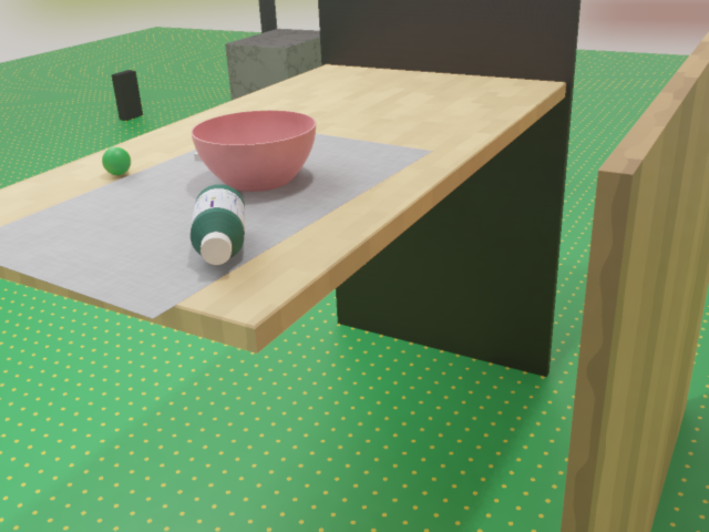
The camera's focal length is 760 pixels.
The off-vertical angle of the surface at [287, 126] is 16 degrees.
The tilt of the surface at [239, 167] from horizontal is 67 degrees.
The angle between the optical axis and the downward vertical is 64 degrees.
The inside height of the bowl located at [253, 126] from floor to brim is 6.8 cm.
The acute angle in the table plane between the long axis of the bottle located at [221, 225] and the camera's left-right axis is 83 degrees.
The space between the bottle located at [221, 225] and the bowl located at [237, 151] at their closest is 8.5 cm.
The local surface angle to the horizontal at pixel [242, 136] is 66 degrees.
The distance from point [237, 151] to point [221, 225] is 18.3 cm.
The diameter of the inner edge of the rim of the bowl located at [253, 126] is 15.9 cm.
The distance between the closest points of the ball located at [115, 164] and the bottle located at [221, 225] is 24.5 cm.
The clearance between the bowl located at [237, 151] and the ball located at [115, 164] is 11.5 cm.
